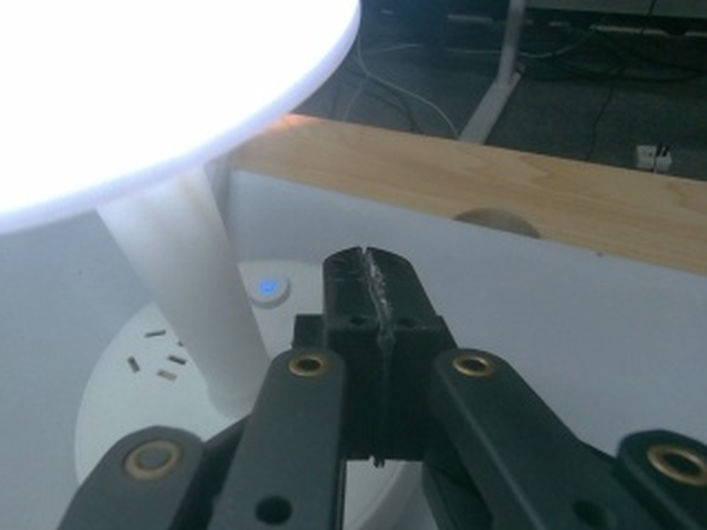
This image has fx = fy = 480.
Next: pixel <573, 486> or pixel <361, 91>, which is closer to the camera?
Pixel <573, 486>.

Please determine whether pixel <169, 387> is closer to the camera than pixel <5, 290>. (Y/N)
Y

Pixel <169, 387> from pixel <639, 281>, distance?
They're about 7.8 in apart.

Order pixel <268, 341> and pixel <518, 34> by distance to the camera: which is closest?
Pixel <268, 341> is closest.

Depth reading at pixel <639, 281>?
Maybe 8.6 in.

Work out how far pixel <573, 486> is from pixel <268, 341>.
I'd say 5.1 in.

